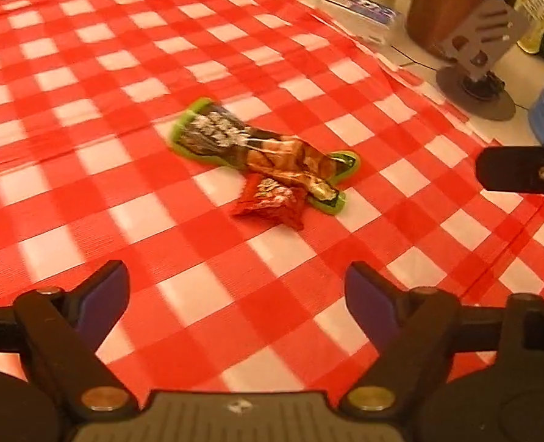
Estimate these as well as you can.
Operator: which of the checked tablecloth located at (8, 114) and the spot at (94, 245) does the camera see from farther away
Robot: checked tablecloth located at (8, 114)
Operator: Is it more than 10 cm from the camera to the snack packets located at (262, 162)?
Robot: Yes
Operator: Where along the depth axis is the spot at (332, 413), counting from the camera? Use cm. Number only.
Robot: 6.2
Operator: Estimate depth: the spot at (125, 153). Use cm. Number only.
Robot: 27.6
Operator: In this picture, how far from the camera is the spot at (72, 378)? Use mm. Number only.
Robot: 66
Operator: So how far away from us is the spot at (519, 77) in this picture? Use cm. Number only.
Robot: 45.4
